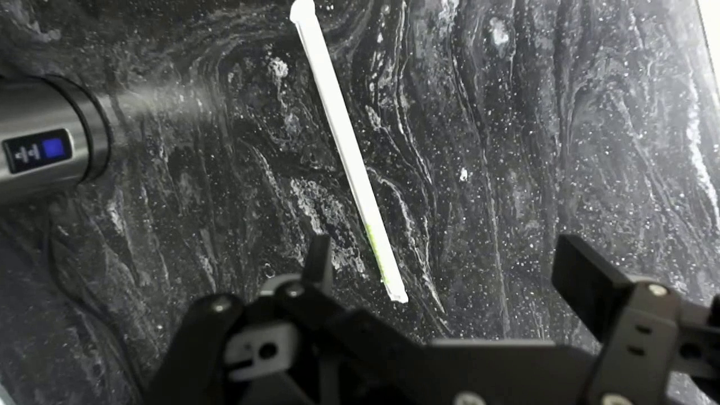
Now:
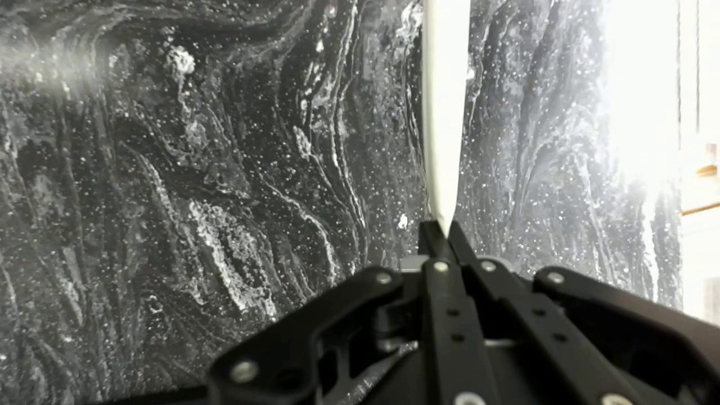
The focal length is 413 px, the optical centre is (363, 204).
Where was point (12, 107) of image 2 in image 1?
[164, 124]
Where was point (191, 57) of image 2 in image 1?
[285, 64]
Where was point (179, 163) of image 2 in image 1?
[281, 149]
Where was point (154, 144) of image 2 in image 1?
[262, 136]
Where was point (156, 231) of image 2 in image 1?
[267, 208]
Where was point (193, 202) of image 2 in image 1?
[293, 180]
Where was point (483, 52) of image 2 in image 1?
[513, 18]
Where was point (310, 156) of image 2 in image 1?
[381, 128]
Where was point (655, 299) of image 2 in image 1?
[718, 222]
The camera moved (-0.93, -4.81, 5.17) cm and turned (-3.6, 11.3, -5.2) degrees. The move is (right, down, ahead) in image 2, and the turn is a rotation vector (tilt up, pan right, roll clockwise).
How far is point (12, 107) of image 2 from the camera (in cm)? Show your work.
Match in image 1: (164, 124)
Lens distortion: small
Without the rotation = (164, 124) rotated by (3.6, -11.3, 5.2) degrees = (58, 60)
Parallax in y = 60 − 107 = -47 px
Pixels from centre = 60 − 204 = -144 px
Depth = (focal length × move down − pixels from centre × move ahead) / parallax = (413 × (-4.81) − (-144) × 5.17) / (-47) = (-1986.53 − (-744.48)) / (-47) = -1242.05 / (-47) = 26.4 cm
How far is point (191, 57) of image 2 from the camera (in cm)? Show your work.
Match in image 1: (285, 64)
Lens distortion: small
Without the rotation = (285, 64) rotated by (3.6, -11.3, 5.2) degrees = (209, 14)
Parallax in y = 14 − 57 = -43 px
Pixels from centre = 14 − 204 = -190 px
Depth = (focal length × move down − pixels from centre × move ahead) / parallax = (413 × (-4.81) − (-190) × 5.17) / (-43) = (-1986.53 − (-982.3)) / (-43) = -1004.23 / (-43) = 23.4 cm
